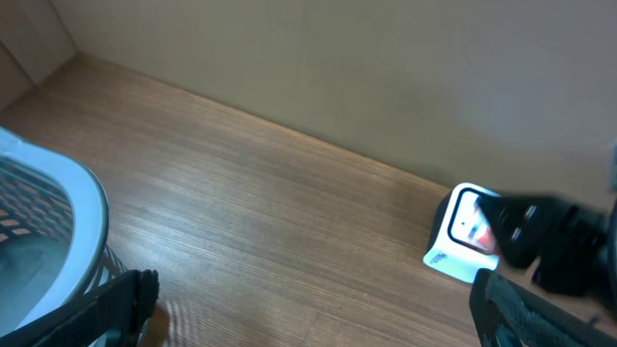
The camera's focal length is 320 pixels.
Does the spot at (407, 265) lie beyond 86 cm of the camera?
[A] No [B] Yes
[A]
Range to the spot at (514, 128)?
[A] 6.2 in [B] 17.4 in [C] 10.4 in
[B]
